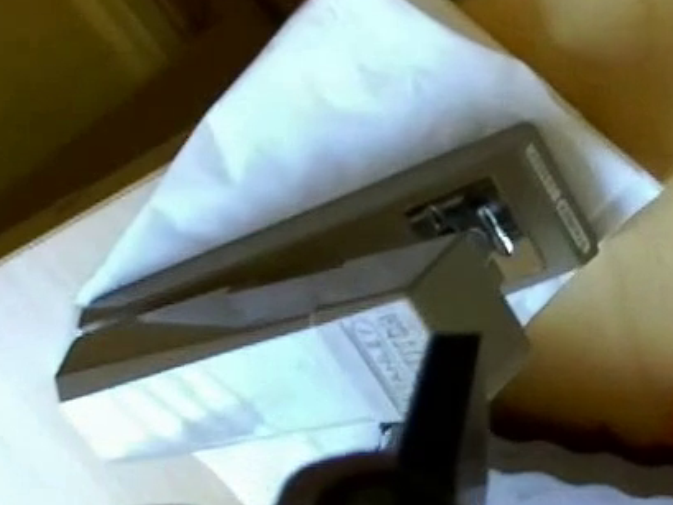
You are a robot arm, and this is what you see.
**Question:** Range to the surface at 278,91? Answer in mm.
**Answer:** 291mm

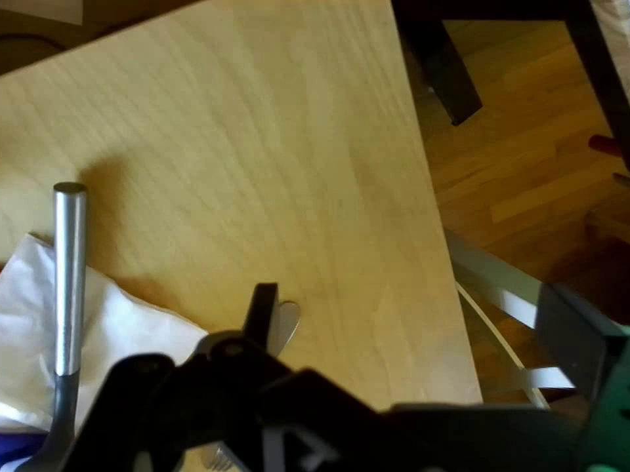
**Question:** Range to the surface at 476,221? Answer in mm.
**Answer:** 1345mm

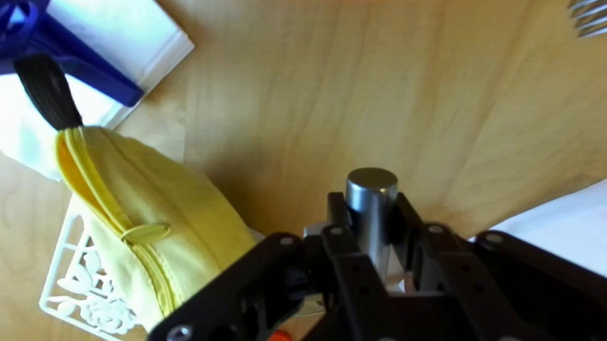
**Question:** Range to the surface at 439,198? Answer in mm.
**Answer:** 247mm

